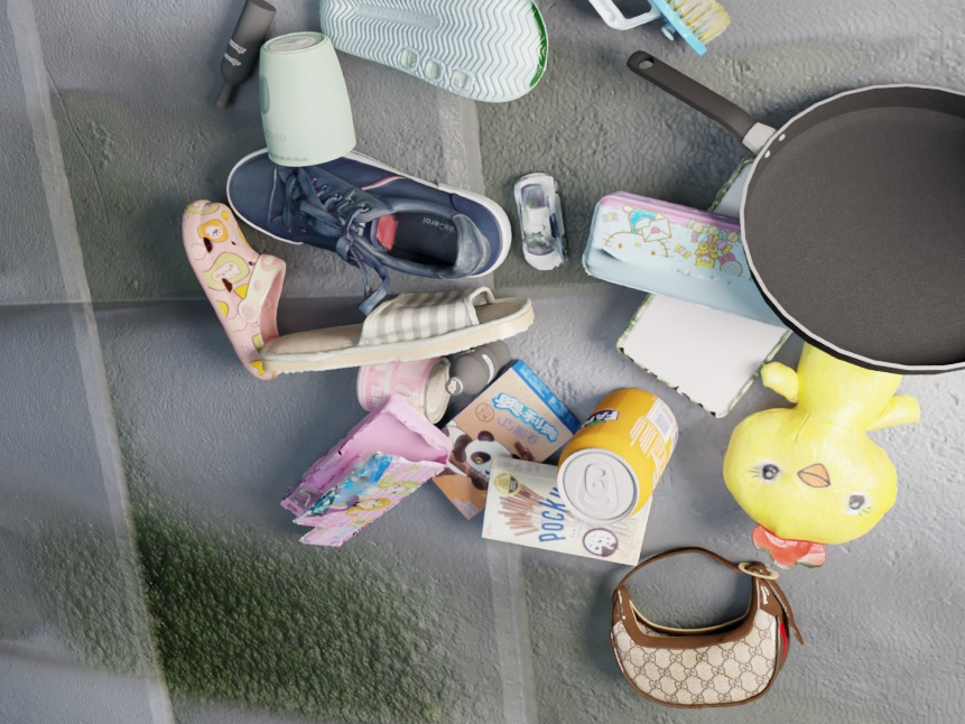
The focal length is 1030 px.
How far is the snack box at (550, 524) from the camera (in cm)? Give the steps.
Opposite edges: (486, 496), (646, 525)
Physical size ≈ 15.3 cm
Size in pixels = sqrt((646 - 486)^2 + (525 - 496)^2) = 163 px
Distance = focal length * physical size / size in pixels = 1030 * 15.3 / 163 = 96.7 cm
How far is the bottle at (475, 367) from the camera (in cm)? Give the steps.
Opposite edges: (446, 383), (511, 356)
Physical size ≈ 6.4 cm
Size in pixels = sqrt((511 - 446)^2 + (383 - 356)^2) = 70 px
Distance = focal length * physical size / size in pixels = 1030 * 6.4 / 70 = 94.2 cm
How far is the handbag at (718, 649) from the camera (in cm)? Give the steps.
Opposite edges: (610, 638), (803, 638)
Physical size ≈ 17.7 cm
Size in pixels = 803 - 610 = 193 px
Distance = focal length * physical size / size in pixels = 1030 * 17.7 / 193 = 94.5 cm
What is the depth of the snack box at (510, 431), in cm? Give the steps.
Opposite edges: (443, 492), (552, 391)
Physical size ≈ 14.4 cm
Size in pixels = sqrt((552 - 443)^2 + (492 - 391)^2) = 149 px
Distance = focal length * physical size / size in pixels = 1030 * 14.4 / 149 = 99.5 cm
